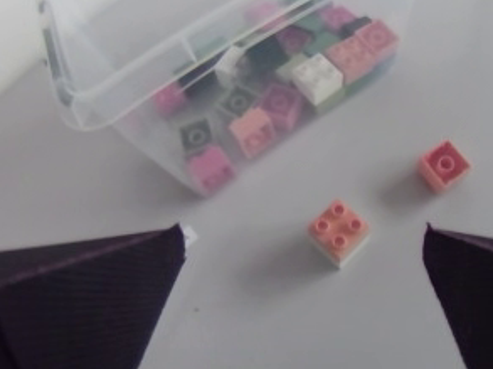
if the fingers only open to 50 millimetres, is the small orange brick at pixel column 339, row 231 too wide for them? Yes or no?
no
For reaching the container at pixel column 226, row 16, does the small orange brick at pixel column 339, row 231 go up or down in the picture?
up
For the small orange brick at pixel column 339, row 231, the stationary target, which direction must the container at pixel column 226, row 16 be moved horizontally in the image?
right
